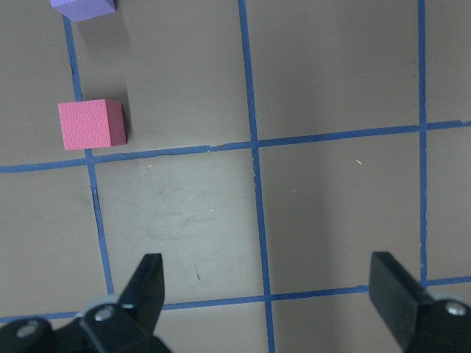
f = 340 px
The side offset from the fingertips to the pinkish-red block at (92,124) works out to 8.1 inches left.
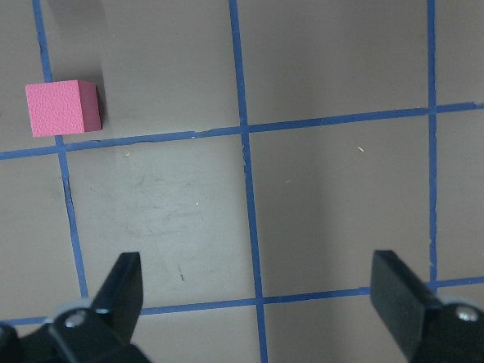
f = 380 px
The side offset from the fingertips to the pinkish-red block at (62,106) works out to 8.0 inches left.
